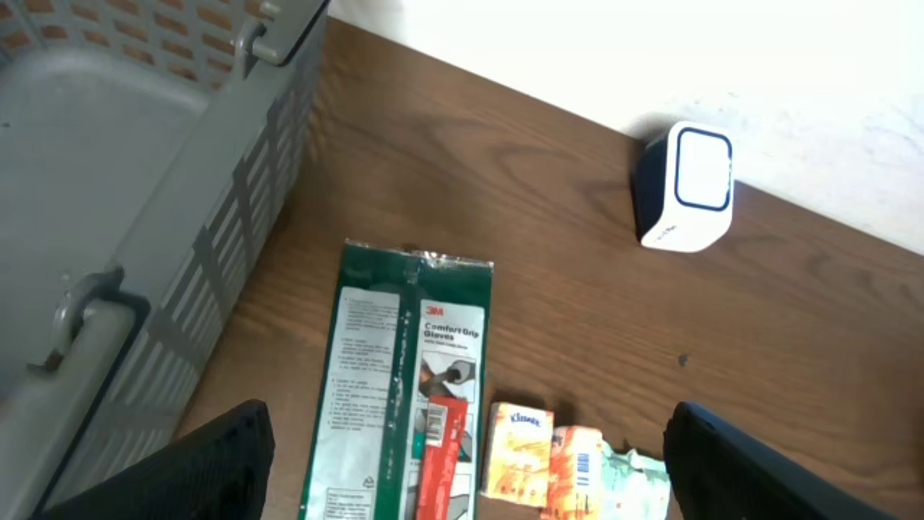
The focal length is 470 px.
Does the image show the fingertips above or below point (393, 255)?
In the image, the fingertips are below point (393, 255).
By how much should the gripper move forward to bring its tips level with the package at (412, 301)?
29.2 centimetres more.
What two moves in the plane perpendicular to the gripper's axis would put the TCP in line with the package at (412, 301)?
It's 4.8 centimetres left and 14.6 centimetres down.
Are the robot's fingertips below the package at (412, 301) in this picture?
Yes.
